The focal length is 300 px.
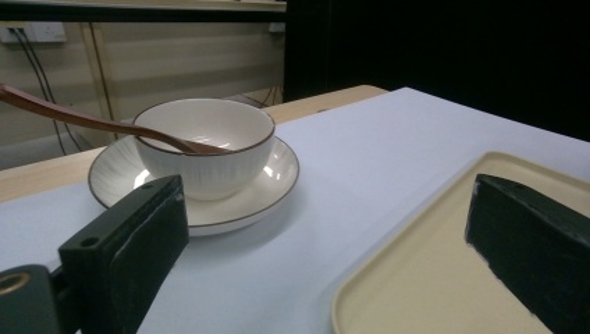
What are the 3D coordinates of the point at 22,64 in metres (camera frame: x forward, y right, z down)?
(1.008, -0.915, -0.345)

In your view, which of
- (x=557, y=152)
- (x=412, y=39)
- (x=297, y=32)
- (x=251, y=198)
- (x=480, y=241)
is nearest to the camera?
(x=480, y=241)

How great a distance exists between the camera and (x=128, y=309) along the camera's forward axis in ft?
0.203

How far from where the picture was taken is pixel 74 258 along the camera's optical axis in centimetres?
5.4

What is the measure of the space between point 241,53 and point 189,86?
35.8 centimetres

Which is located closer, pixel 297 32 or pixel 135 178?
pixel 135 178

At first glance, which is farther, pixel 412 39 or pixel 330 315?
pixel 412 39

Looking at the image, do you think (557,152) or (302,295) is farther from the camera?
(557,152)

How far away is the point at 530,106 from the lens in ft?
3.330

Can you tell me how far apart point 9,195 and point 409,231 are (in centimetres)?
37.4

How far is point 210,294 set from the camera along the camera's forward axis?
199mm

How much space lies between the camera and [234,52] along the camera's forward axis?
1.648 metres

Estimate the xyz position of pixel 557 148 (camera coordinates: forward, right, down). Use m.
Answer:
(0.477, 0.417, -0.030)

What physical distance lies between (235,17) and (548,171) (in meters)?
1.074

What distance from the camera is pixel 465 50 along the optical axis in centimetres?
112.2

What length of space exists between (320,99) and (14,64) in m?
1.071

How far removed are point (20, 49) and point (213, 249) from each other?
1220mm

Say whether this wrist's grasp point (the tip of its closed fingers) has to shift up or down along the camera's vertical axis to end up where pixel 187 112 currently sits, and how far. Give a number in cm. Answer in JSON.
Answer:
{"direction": "up", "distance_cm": 6.1}

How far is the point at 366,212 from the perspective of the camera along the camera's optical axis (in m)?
0.291

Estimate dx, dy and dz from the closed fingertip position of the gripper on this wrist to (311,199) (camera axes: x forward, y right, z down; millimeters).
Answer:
(185, 6, 25)

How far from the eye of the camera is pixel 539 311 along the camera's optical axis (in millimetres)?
68

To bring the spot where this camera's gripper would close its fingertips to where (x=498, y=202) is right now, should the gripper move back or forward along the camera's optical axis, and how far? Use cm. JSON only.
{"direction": "back", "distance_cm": 3.5}

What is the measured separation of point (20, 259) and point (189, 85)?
4.767 feet

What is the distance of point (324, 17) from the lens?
1.411m

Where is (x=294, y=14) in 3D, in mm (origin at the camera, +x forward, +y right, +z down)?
(1323, -5, -671)

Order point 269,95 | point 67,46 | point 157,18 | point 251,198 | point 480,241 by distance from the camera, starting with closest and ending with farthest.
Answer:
point 480,241 < point 251,198 < point 157,18 < point 67,46 < point 269,95

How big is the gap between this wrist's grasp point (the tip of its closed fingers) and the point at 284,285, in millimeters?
125
